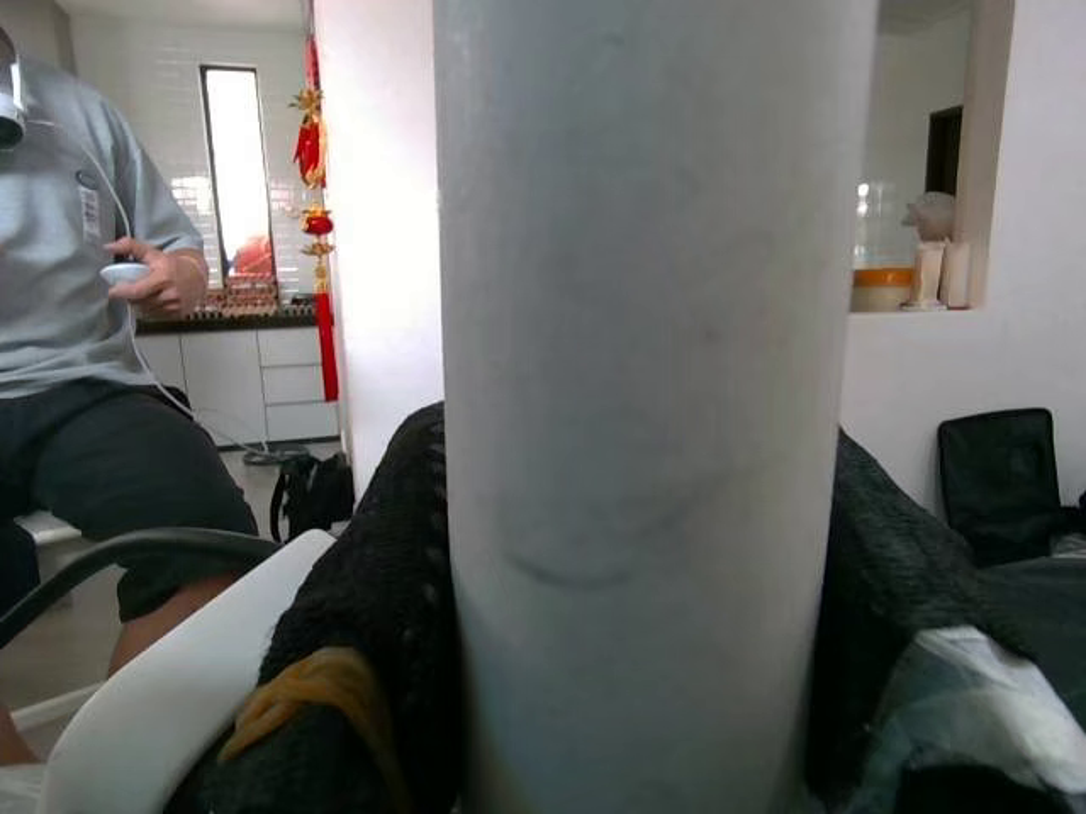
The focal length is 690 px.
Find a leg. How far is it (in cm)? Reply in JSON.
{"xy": [655, 409], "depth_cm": 5.2}
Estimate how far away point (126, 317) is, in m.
1.048
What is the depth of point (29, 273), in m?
0.955
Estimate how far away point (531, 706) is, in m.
0.057
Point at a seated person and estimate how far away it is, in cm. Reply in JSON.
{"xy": [92, 340], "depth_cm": 99.5}
